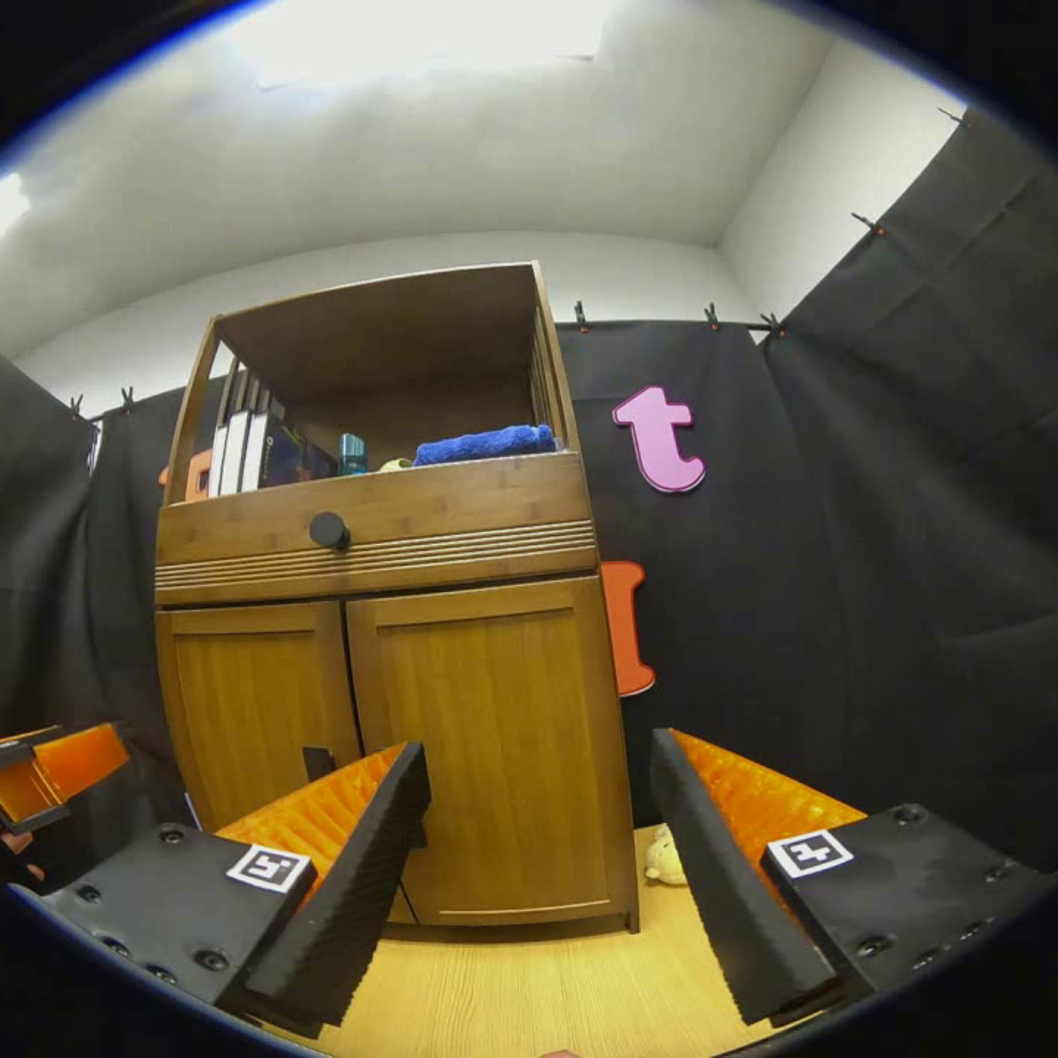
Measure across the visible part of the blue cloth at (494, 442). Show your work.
Actual size: about 18.2 cm
Edges: (416, 451), (552, 436)
Size in the image = sqrt((552 - 416)^2 + (451 - 436)^2) = 137 px
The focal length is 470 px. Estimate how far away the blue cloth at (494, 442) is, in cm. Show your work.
Depth = focal length * actual size / size in the image = 470 * 18.2 / 137 = 62.4 cm
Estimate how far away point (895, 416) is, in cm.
79.4
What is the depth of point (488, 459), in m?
0.55
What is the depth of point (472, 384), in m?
1.02
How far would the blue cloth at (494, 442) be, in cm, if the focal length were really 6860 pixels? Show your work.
Depth = focal length * actual size / size in the image = 6860 * 18.2 / 137 = 911.3 cm
